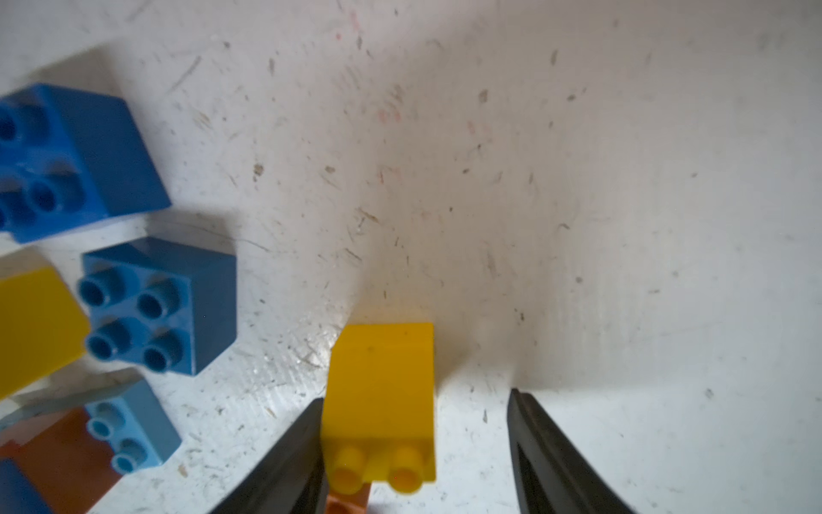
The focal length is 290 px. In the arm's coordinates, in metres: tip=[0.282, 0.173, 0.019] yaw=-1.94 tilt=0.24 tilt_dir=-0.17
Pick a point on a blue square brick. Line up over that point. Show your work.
Blue square brick: at (159, 307)
Where the gripper would land: (419, 415)
Gap right in the image ≈ -0.075 m
Gap up in the image ≈ 0.038 m
Image right, in the arm's axes = (cos(yaw), sin(yaw)) = (cos(-1.94), sin(-1.94)) = (-0.361, -0.933)
Image up, in the arm's axes = (-sin(yaw), cos(yaw)) = (0.933, -0.361)
Move = gap right × image right + gap up × image up = -0.075 × (-0.361, -0.933) + 0.038 × (0.933, -0.361) = (0.063, 0.056) m
Target = tip + move = (0.282, 0.173) + (0.063, 0.056) = (0.345, 0.229) m
Length of the move = √(0.063² + 0.056²) = 0.084 m
Already lined up (within 0.02 m)? 0.084 ≥ 0.02, so no
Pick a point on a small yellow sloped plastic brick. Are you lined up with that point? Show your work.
Small yellow sloped plastic brick: at (382, 401)
Where the gripper would land: (419, 415)
Gap right in the image ≈ -0.009 m
Gap up in the image ≈ 0.018 m
Image right, in the arm's axes = (cos(yaw), sin(yaw)) = (cos(-1.94), sin(-1.94)) = (-0.361, -0.933)
Image up, in the arm's axes = (-sin(yaw), cos(yaw)) = (0.933, -0.361)
Move = gap right × image right + gap up × image up = -0.009 × (-0.361, -0.933) + 0.018 × (0.933, -0.361) = (0.020, 0.002) m
Target = tip + move = (0.282, 0.173) + (0.020, 0.002) = (0.302, 0.175) m
Length of the move = √(0.020² + 0.002²) = 0.02010 m
Lined up (within 0.02 m)? 0.02010 ≥ 0.02, so no
